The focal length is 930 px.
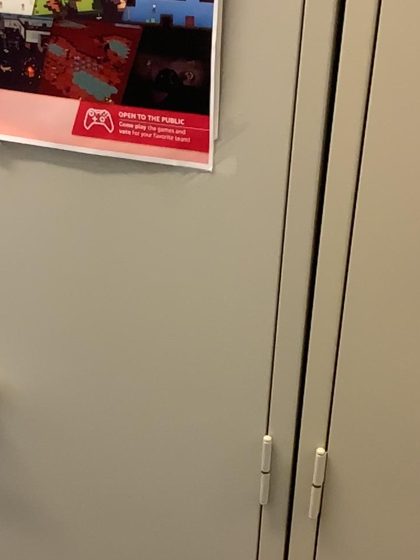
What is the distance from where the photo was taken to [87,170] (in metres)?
1.04

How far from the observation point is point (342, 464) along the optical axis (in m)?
1.04

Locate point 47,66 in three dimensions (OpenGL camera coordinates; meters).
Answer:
(-0.18, 0.24, -1.01)

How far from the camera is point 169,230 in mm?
1032

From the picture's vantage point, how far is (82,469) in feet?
3.93

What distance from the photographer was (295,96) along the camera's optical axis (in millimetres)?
922

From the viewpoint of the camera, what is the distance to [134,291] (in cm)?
108

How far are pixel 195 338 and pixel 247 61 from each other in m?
0.32

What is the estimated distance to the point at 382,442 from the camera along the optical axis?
101cm

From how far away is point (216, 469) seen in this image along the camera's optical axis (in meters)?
1.11

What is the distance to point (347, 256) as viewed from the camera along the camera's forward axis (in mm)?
960

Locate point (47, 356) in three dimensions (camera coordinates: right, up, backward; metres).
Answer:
(-0.20, -0.10, -1.16)

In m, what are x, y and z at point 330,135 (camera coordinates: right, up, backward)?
(0.12, 0.14, -0.92)
